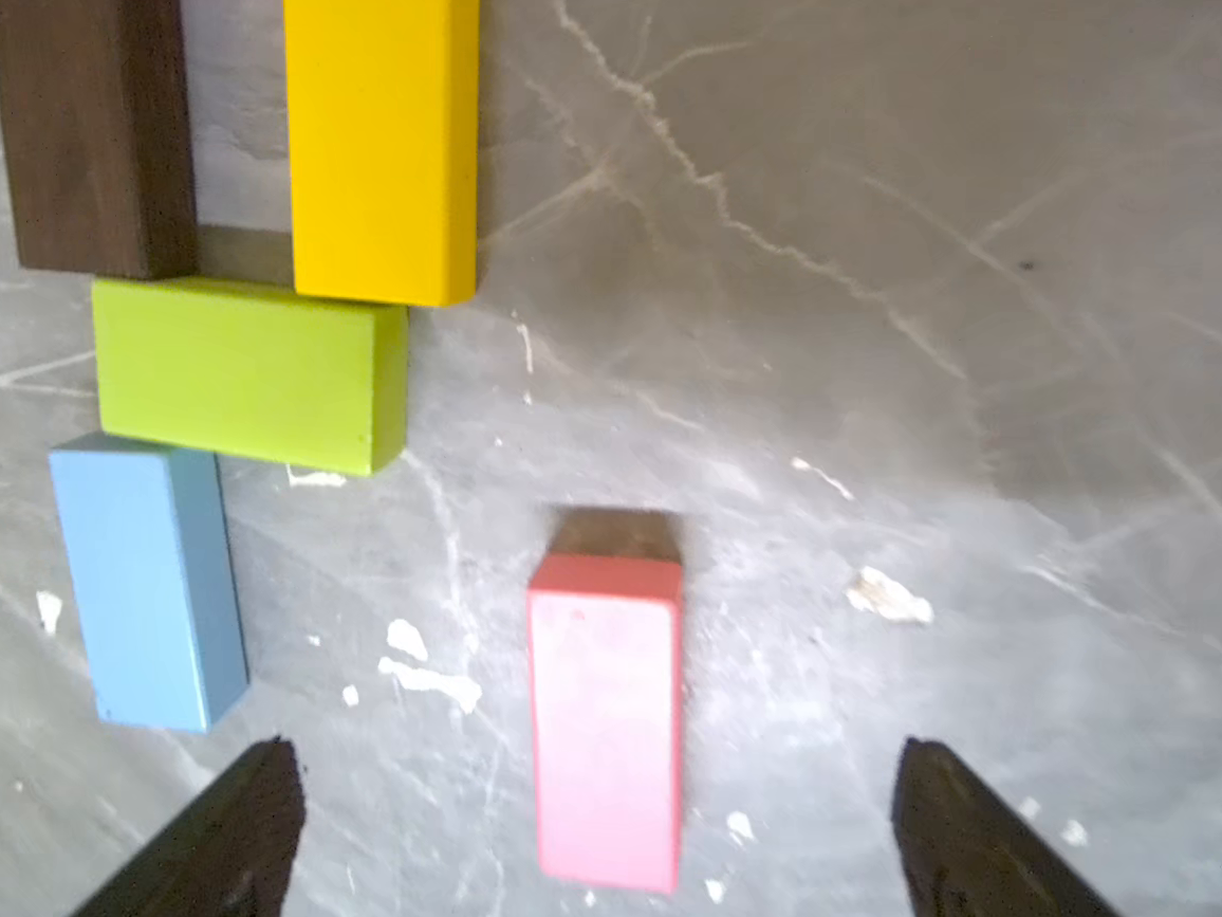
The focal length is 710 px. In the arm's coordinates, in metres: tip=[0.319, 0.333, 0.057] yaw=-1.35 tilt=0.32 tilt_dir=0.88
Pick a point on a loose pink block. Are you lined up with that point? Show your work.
Loose pink block: pixel (607, 727)
Spot straight below the gripper: (628, 625)
Gap right in the picture ≈ -0.005 m
Gap up in the picture ≈ -0.020 m
Picture right, in the arm's axes = (cos(yaw), sin(yaw)) = (cos(-1.35), sin(-1.35)) = (0.219, -0.976)
Picture up, in the arm's axes = (-sin(yaw), cos(yaw)) = (0.976, 0.219)
Move = gap right × picture right + gap up × picture up = -0.005 × (0.219, -0.976) + (-0.020) × (0.976, 0.219) = (-0.021, 0.000) m
Goal = tip + move = (0.319, 0.333) + (-0.021, 0.000) = (0.298, 0.333) m
Length of the move = √((-0.021)² + 0.000²) = 0.021 m
Lined up (within 0.02 m)? 0.021 ≥ 0.02, so no
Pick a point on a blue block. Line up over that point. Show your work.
Blue block: pixel (148, 584)
Spot straight below the gripper: (628, 625)
Gap right in the picture ≈ -0.103 m
Gap up in the picture ≈ -0.002 m
Picture right, in the arm's axes = (cos(yaw), sin(yaw)) = (cos(-1.35), sin(-1.35)) = (0.219, -0.976)
Picture up, in the arm's axes = (-sin(yaw), cos(yaw)) = (0.976, 0.219)
Move = gap right × picture right + gap up × picture up = -0.103 × (0.219, -0.976) + (-0.002) × (0.976, 0.219) = (-0.025, 0.100) m
Goal = tip + move = (0.319, 0.333) + (-0.025, 0.100) = (0.294, 0.433) m
Length of the move = √((-0.025)² + 0.100²) = 0.103 m
Lined up before the move (within 0.02 m)? 0.103 ≥ 0.02, so no
